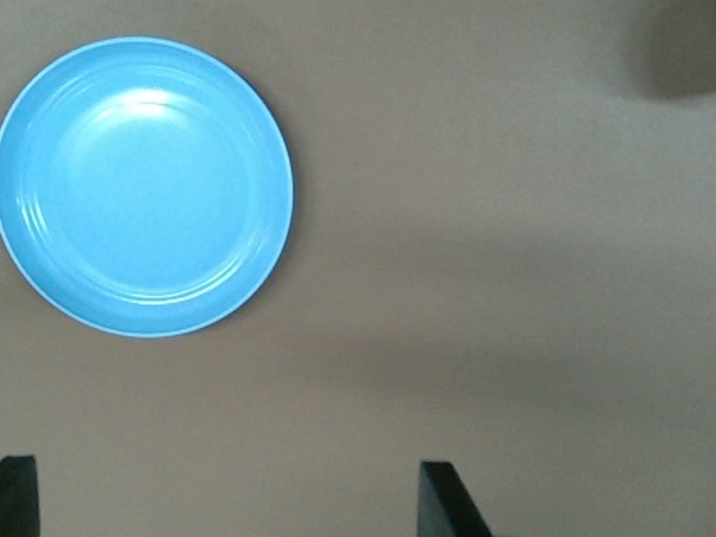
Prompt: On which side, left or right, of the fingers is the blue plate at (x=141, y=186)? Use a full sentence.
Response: Relative to the end effector, the blue plate at (x=141, y=186) falls on the left.

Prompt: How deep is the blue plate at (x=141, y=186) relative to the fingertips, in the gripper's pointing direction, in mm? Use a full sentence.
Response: In the pointing direction, the distance still to close between the jaws and the blue plate at (x=141, y=186) is 291 millimetres.

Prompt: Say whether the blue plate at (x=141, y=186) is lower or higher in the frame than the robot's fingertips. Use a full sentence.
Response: In the frame, the blue plate at (x=141, y=186) appears higher than the robot's fingertips.

